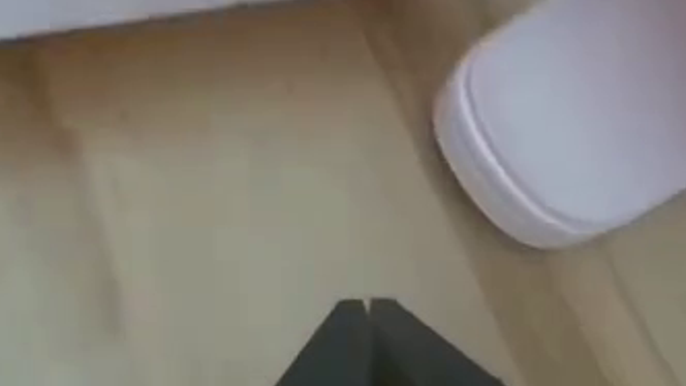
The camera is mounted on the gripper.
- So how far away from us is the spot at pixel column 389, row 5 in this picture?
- 25.7 cm.
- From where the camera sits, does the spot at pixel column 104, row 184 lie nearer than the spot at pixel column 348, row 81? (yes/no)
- Yes.
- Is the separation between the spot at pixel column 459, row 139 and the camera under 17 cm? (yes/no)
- No.
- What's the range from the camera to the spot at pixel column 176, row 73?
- 22.7 cm.
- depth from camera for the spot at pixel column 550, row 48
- 22.9 cm.
